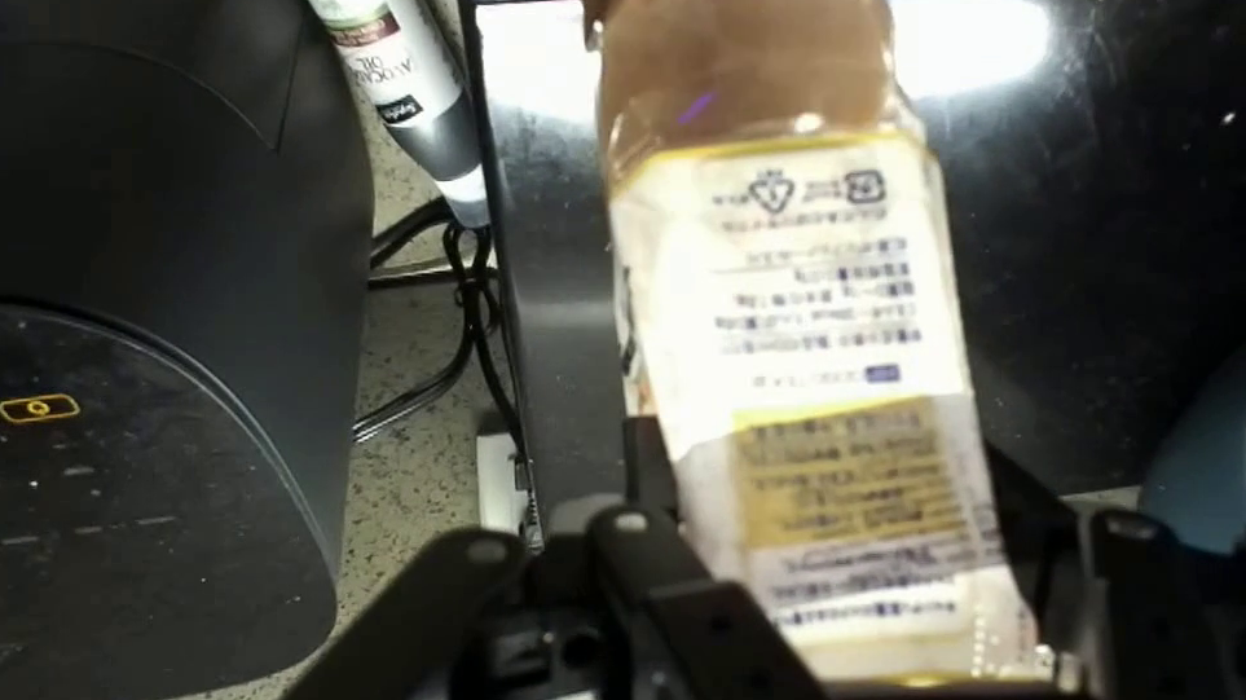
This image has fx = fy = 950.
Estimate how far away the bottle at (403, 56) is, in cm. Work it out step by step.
Real size ≈ 5.2 cm
Edges: (356, 84), (439, 36)
Apparent size = √((439 − 356)² + (84 − 36)²) = 96 px
Distance from the camera = focal length × real size / apparent size = 950 × 5.2 / 96 = 51.5 cm
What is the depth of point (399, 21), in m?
0.50
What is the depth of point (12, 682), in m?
0.43
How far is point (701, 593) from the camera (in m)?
0.10
